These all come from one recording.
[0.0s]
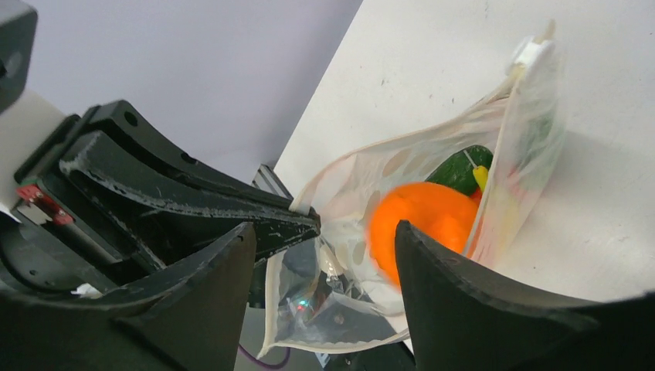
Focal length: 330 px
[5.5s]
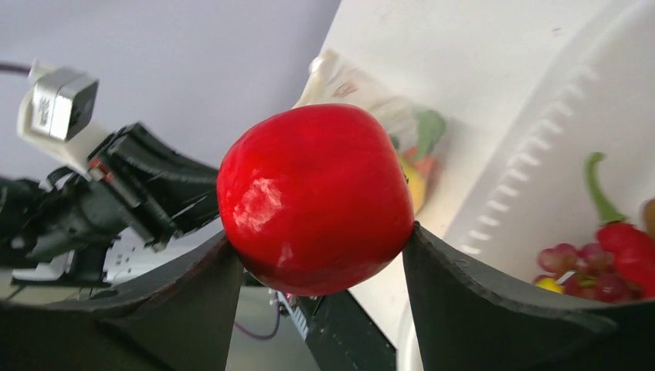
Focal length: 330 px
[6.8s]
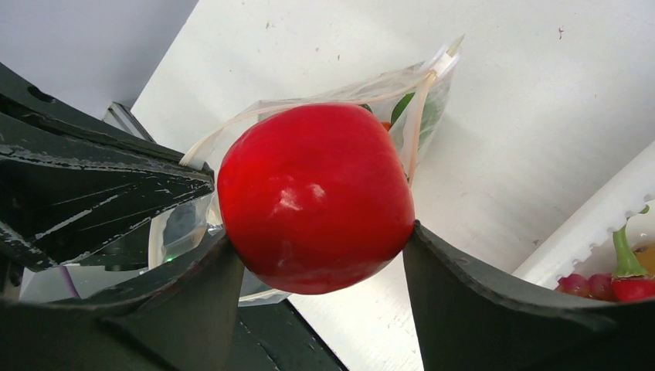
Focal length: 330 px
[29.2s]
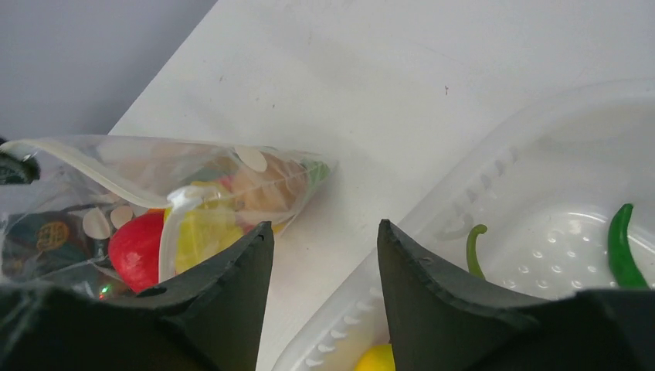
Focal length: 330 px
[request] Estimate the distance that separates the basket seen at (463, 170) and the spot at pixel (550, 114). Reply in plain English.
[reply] The basket seen at (463, 170) and the spot at pixel (550, 114) sit about 5.9 cm from each other.
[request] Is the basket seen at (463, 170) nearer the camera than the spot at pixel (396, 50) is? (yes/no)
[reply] yes
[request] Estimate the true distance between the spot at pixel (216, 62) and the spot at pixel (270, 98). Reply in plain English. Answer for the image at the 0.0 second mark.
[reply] Measured in 3D, the distance from the spot at pixel (216, 62) to the spot at pixel (270, 98) is 12.2 cm.
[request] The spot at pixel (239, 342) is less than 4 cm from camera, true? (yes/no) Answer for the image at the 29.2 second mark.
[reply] no
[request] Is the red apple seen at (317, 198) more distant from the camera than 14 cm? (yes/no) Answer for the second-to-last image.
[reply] no
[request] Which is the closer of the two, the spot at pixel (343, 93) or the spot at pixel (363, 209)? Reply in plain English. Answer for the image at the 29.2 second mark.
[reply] In the comparison between the spot at pixel (343, 93) and the spot at pixel (363, 209), the closer to the camera is the spot at pixel (363, 209).
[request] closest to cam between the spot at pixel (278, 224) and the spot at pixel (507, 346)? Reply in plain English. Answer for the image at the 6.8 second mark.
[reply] Between the spot at pixel (278, 224) and the spot at pixel (507, 346), the one closer to the camera is the spot at pixel (507, 346).
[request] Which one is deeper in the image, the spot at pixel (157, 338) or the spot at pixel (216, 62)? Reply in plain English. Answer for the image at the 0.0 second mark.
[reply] Comparing the spot at pixel (216, 62) with the spot at pixel (157, 338), the object at greater depth is the spot at pixel (216, 62).
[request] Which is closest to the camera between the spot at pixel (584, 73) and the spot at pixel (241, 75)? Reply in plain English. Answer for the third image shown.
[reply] Looking at the spot at pixel (584, 73) and the spot at pixel (241, 75), what sits nearer the lens is the spot at pixel (584, 73).
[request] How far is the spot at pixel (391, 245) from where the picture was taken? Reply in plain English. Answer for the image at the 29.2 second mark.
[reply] The spot at pixel (391, 245) lies at roughly 11.6 cm from the camera.
